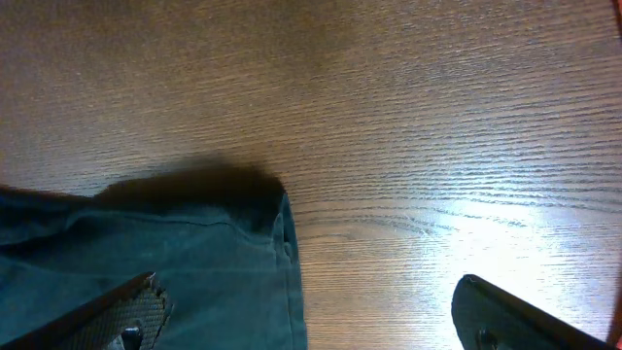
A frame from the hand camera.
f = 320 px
the dark garment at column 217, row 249 lateral displacement from the gripper axis: left 6.1 centimetres
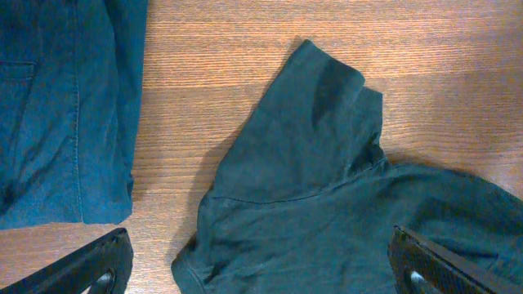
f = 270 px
the dark garment at column 309, row 197 lateral displacement from the gripper axis: right 4.9 centimetres
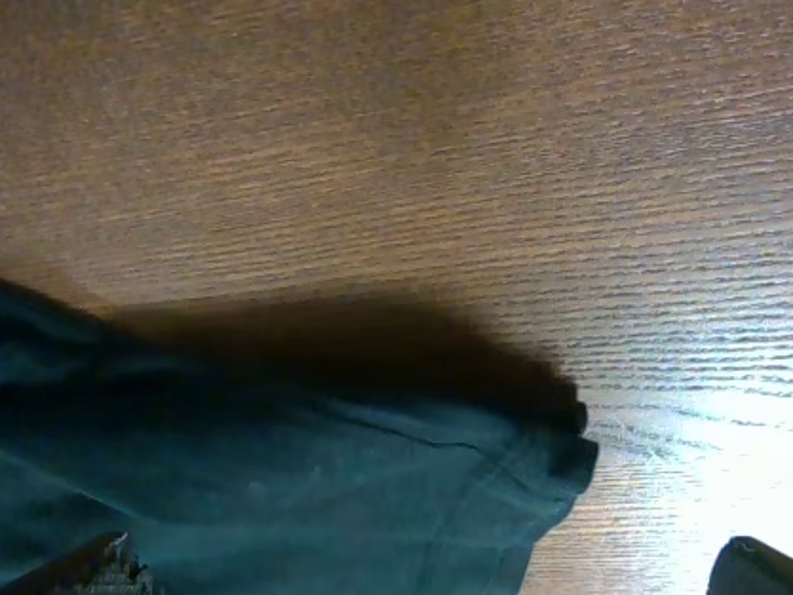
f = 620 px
the dark garment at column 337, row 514 lateral displacement from the gripper axis: left 3.0 centimetres
